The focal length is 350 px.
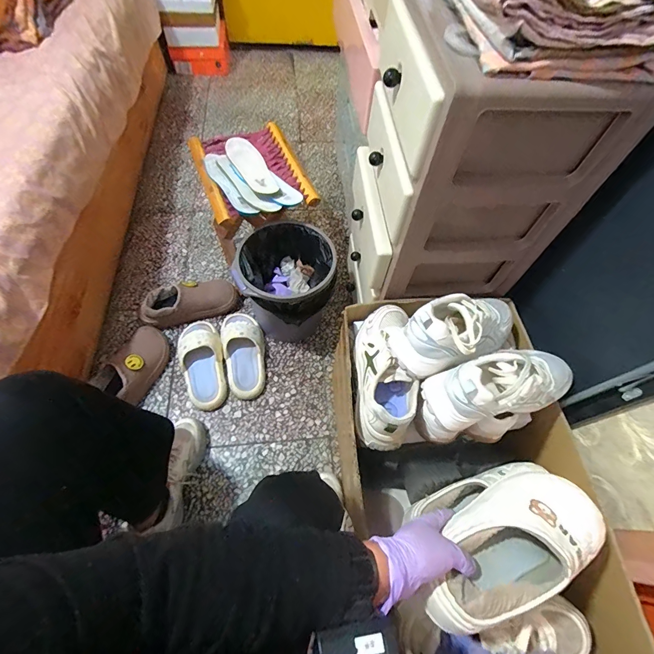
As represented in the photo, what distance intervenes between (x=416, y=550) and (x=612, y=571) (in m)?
0.378

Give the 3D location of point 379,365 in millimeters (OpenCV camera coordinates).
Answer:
(84, 62, 552)

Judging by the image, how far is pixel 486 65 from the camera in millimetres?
376

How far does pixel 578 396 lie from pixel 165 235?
4.034 ft

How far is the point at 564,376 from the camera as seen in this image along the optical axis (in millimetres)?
547

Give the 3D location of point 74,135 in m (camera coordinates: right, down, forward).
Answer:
(-0.619, -0.469, 0.849)

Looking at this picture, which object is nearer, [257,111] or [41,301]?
[41,301]

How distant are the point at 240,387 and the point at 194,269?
0.452 m

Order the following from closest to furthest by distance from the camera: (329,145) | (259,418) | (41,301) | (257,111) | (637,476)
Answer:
(637,476)
(41,301)
(259,418)
(329,145)
(257,111)

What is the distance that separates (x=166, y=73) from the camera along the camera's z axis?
69.95 inches

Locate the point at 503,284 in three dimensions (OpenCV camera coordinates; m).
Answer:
(0.348, -0.085, 0.685)

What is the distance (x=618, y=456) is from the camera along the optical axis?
0.526 metres

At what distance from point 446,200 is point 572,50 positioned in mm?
191

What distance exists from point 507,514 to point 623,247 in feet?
1.417

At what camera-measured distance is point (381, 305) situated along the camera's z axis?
68.1 centimetres

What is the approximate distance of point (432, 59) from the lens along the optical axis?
16.29 inches

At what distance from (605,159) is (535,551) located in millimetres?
514

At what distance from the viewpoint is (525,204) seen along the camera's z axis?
53.1 cm

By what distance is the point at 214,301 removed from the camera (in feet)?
3.182

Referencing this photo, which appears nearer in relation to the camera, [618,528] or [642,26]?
[642,26]

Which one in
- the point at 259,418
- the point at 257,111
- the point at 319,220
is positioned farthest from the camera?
the point at 257,111

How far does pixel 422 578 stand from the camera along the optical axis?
0.335 metres

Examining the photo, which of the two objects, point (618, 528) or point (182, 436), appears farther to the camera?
point (182, 436)
